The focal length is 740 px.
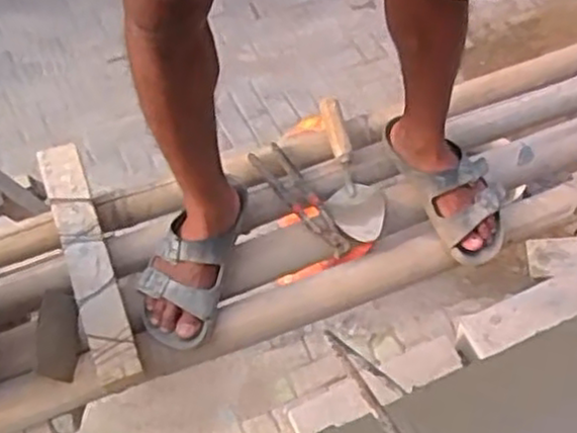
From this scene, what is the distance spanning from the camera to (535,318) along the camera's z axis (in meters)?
2.311

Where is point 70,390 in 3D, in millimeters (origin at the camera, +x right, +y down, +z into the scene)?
(-278, 222, 962)

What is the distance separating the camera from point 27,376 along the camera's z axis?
0.956 meters

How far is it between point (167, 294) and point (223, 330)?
97 millimetres

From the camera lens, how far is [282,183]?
1.115 m

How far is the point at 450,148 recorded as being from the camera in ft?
3.493

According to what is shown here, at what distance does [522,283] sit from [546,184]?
1.491m

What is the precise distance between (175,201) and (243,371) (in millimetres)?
1455

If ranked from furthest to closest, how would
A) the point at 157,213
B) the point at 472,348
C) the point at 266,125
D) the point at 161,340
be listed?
the point at 266,125 → the point at 472,348 → the point at 157,213 → the point at 161,340

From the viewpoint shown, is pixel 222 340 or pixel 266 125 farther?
pixel 266 125

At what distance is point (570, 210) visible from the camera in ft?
3.688

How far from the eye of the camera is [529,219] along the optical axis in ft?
3.724

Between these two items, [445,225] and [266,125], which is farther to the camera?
[266,125]

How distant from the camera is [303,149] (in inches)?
45.14

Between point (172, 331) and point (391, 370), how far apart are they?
1548 millimetres

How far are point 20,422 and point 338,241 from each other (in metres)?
0.482

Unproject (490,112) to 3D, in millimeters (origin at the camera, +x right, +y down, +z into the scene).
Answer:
(321, -165, 1160)

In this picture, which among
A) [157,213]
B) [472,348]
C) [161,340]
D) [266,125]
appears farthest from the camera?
[266,125]

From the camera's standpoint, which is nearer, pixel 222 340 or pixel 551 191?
pixel 222 340

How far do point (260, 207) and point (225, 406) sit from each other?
145.7 cm

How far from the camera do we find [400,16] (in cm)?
89.0

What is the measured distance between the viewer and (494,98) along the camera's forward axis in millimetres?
1174

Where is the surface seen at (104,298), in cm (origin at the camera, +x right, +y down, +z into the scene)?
(-23.8, 10.7, 97.5)
